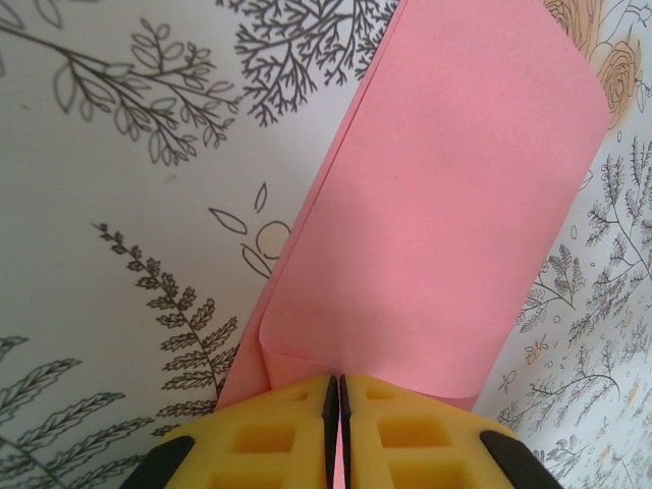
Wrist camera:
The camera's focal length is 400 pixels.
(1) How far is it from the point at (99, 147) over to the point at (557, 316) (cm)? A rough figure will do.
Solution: approx. 16 cm
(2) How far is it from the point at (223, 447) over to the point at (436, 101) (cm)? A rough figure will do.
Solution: approx. 8 cm
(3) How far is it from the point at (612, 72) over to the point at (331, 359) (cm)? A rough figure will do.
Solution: approx. 12 cm
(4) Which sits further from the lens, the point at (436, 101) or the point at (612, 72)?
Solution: the point at (612, 72)
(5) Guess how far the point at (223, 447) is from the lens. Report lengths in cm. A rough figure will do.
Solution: approx. 6 cm
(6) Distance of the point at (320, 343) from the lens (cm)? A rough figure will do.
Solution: approx. 9 cm
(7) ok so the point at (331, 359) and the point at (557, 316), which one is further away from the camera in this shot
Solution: the point at (557, 316)
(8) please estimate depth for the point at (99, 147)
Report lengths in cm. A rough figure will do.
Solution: approx. 5 cm
